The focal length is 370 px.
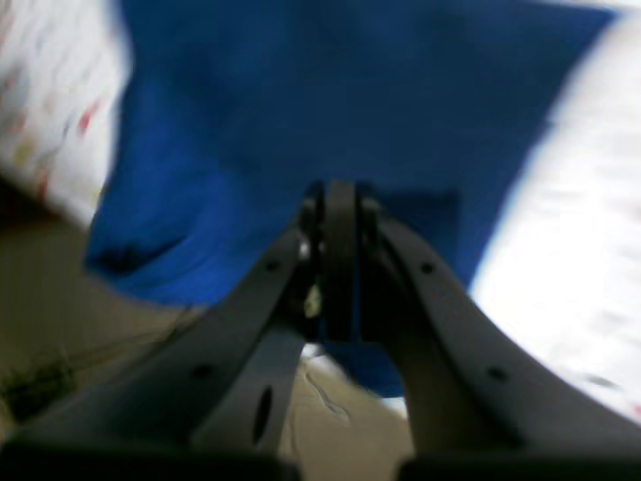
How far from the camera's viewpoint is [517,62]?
0.517ft

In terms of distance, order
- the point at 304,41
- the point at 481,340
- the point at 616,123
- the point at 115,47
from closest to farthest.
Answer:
the point at 481,340 < the point at 616,123 < the point at 304,41 < the point at 115,47

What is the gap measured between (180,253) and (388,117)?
0.468 feet

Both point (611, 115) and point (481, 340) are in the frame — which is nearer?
point (481, 340)

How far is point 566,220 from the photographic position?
0.168 metres

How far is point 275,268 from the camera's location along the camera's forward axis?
0.286 feet

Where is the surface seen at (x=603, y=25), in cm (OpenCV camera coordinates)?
(11.8, -9.0, 14.2)

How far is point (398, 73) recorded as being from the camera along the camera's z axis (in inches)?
7.04

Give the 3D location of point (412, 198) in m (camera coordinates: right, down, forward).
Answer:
(0.049, -0.022, 0.190)

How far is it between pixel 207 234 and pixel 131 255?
4.8 cm

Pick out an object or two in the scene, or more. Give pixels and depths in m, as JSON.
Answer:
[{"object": "blue cloth", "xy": [334, 101], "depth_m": 0.194}]

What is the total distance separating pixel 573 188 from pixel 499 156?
3.7cm

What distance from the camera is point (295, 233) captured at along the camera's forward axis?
0.098m

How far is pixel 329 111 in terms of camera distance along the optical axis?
196mm

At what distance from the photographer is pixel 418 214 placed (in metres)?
0.191

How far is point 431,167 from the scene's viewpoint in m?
0.183

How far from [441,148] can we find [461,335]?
13.6 cm

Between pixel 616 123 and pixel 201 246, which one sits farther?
pixel 201 246
